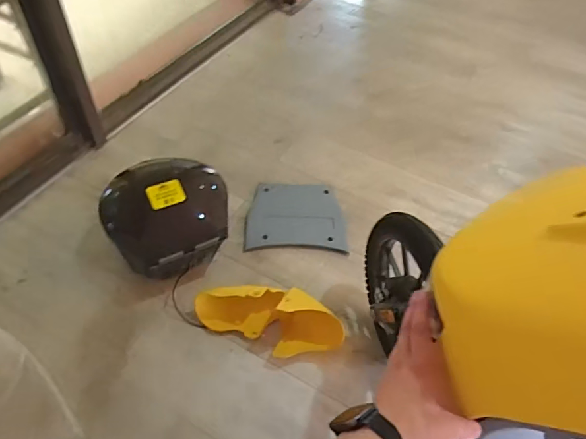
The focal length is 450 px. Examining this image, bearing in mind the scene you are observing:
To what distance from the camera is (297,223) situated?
1260 mm

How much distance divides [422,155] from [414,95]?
29.5cm

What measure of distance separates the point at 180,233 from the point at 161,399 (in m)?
0.380

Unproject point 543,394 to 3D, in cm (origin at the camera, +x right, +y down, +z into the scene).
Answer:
(20.7, 14.5, 37.4)

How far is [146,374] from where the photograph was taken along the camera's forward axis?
3.225 ft

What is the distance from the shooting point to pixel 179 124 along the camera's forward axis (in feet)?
5.357

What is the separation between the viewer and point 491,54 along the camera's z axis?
191.5cm

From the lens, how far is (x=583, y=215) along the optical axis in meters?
0.397

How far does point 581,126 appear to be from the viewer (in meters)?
1.685

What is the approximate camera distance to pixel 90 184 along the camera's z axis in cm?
135.9

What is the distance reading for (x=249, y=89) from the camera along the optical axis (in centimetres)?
184.4

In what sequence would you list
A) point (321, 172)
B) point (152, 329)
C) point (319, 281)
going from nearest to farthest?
point (152, 329), point (319, 281), point (321, 172)

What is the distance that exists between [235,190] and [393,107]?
0.744m

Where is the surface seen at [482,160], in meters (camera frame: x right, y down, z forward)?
(0.642, -0.201, 1.535)

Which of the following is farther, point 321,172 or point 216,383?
point 321,172

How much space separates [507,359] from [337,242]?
86.0 centimetres

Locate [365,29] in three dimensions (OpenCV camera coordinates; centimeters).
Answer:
(34.0, -89.3, 212.7)

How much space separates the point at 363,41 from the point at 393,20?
7.14 inches

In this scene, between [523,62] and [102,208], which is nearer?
[102,208]

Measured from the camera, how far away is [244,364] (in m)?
1.016

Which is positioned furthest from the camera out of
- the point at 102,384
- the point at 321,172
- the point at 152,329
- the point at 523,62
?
the point at 523,62

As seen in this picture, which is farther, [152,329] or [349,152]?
[349,152]

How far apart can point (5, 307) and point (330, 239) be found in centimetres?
79.8
